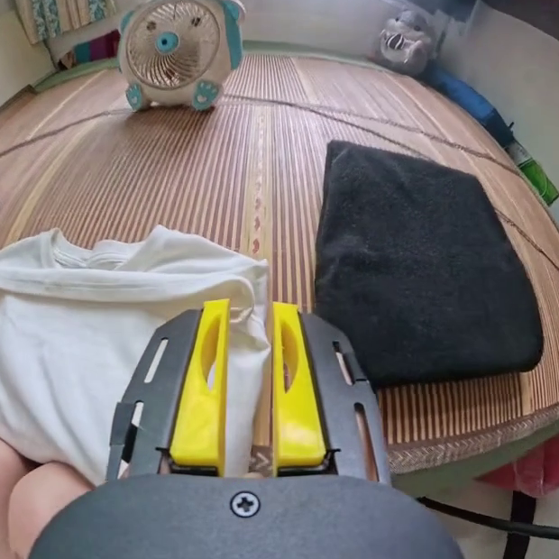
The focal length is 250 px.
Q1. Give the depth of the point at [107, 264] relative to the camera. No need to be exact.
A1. About 27 centimeters.

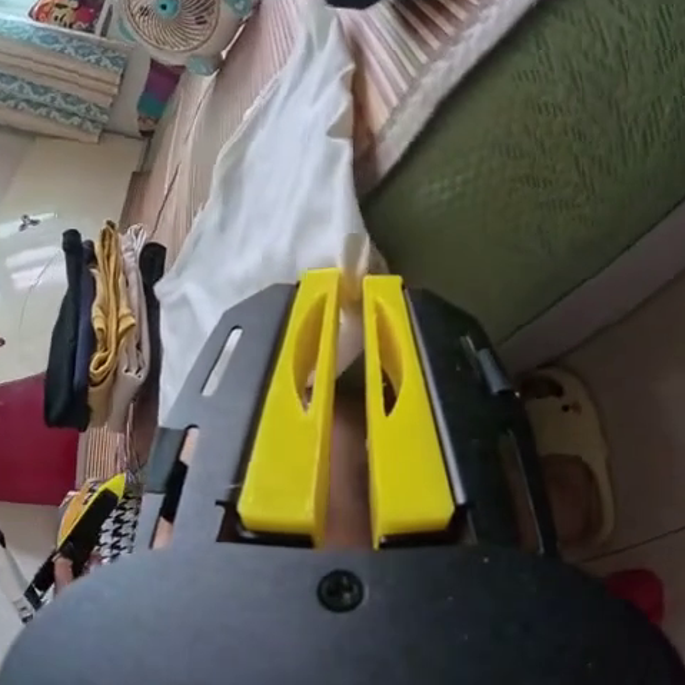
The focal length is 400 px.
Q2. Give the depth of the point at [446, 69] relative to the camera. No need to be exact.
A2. About 17 centimeters.

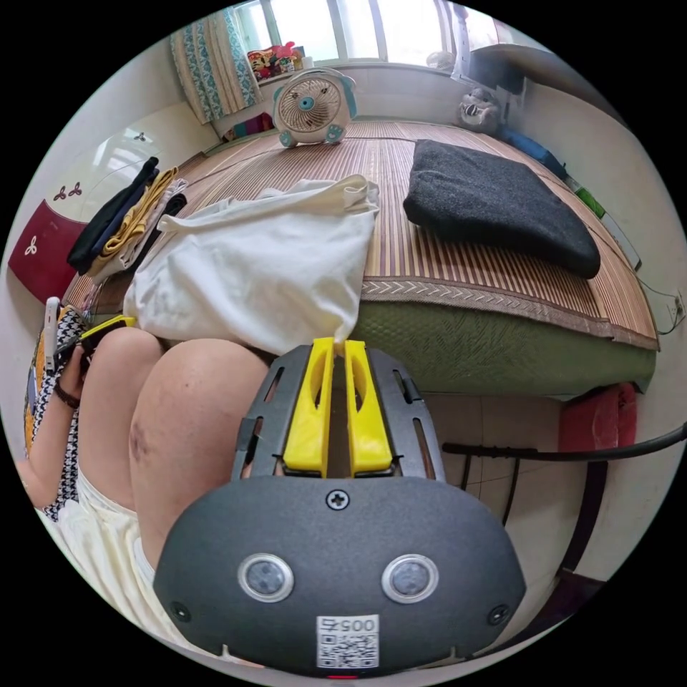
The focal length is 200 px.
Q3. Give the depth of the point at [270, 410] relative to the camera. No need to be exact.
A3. About 7 centimeters.

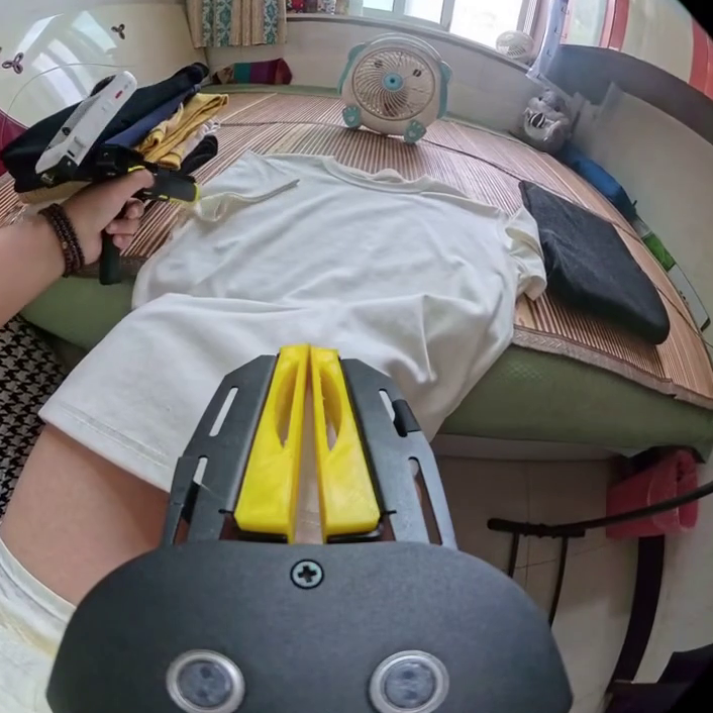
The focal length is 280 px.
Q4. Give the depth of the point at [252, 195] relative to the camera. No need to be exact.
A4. About 37 centimeters.

